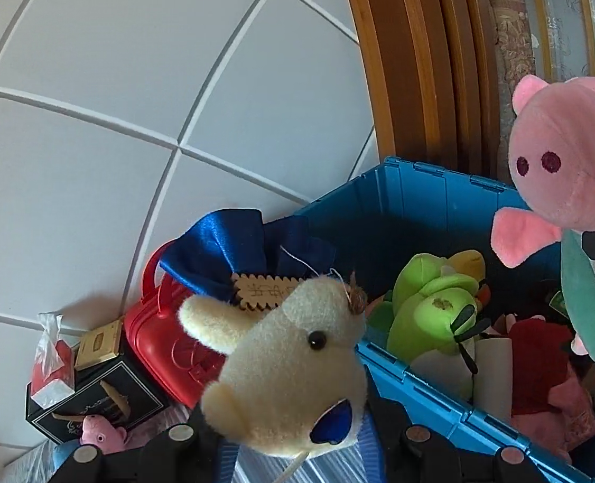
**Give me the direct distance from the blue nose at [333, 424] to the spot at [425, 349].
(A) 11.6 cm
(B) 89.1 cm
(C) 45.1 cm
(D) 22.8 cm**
(D)

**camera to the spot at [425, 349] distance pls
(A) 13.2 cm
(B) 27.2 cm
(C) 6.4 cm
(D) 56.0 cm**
(B)

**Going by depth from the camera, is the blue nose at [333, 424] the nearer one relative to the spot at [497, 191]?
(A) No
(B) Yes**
(B)

